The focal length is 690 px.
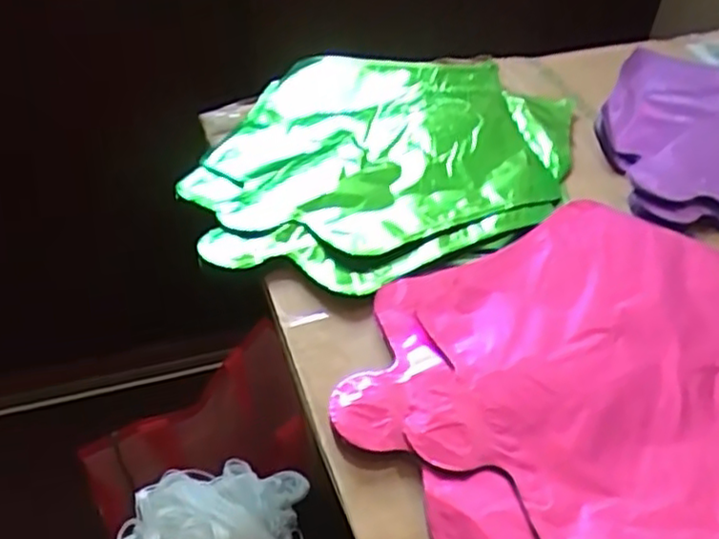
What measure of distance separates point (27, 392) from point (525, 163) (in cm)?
107.3

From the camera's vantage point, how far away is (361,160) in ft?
1.601

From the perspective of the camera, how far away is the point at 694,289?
40.5 centimetres

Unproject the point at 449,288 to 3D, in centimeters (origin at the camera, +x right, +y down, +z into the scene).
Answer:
(5.1, 1.1, 39.5)

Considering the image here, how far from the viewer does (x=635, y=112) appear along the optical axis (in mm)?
554

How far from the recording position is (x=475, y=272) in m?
0.407

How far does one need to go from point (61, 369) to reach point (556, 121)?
3.322 ft

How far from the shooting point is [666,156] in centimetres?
50.6

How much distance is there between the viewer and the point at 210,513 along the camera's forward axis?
46.7cm

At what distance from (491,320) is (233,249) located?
0.524ft

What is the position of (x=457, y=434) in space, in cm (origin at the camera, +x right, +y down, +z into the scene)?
(4.6, 7.8, 32.4)

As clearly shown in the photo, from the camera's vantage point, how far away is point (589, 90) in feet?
2.034

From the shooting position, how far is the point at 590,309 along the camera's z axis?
386 mm

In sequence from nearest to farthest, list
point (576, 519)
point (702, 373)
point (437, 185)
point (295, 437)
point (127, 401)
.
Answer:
point (576, 519), point (702, 373), point (437, 185), point (295, 437), point (127, 401)

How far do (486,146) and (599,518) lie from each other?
28.9cm

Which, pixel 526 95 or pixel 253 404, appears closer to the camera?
pixel 526 95

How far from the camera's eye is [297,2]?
3.276 feet

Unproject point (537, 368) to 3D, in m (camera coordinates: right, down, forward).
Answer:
(0.092, 0.051, 0.357)

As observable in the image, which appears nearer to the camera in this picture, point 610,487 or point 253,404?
point 610,487

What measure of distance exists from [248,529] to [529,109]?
14.97 inches

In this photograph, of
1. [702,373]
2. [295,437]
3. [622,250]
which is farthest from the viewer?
[295,437]

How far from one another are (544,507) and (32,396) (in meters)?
1.163

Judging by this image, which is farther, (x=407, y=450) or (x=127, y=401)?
(x=127, y=401)
